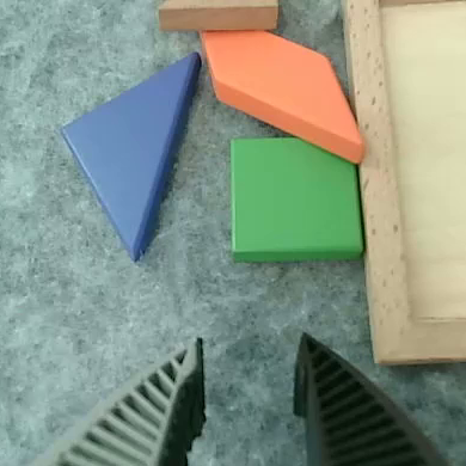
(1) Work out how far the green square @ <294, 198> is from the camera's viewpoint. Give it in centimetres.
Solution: around 14.4 centimeters
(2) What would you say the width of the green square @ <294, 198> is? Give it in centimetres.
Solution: around 3.4 centimeters
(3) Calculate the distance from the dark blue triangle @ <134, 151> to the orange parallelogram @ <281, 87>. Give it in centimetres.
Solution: around 4.4 centimeters
